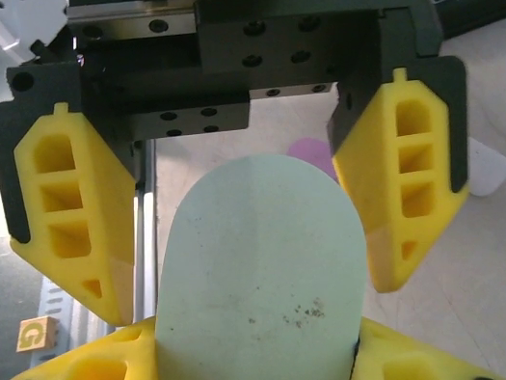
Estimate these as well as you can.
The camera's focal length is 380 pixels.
Q1. For my lab report, what is the width of the small lettered block at (33, 333)?
A1. Approximately 35 millimeters.

Q2. Identify whichever of the small lettered block at (33, 333) and the case at (260, 284) lies farther from the camera.
A2. The small lettered block.

